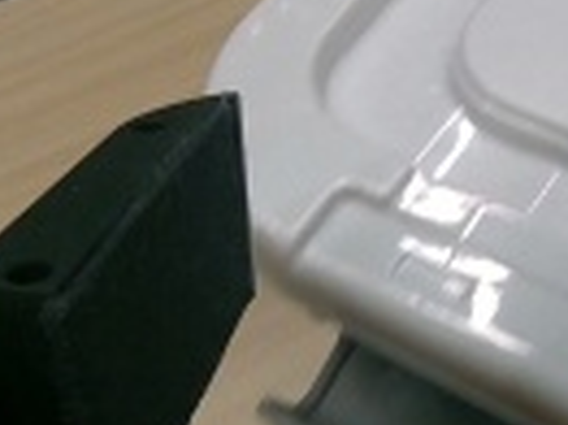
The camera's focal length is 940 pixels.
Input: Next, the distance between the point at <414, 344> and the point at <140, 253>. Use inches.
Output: About 2.5 inches apart.
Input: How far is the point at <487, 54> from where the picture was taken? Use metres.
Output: 0.161 metres from the camera.
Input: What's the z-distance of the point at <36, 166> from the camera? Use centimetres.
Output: Estimated at 34.8 centimetres.
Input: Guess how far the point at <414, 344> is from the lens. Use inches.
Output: Close to 5.2 inches.
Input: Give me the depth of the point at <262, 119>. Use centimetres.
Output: Close to 15.7 centimetres.
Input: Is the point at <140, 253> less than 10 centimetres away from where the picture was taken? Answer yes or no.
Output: Yes
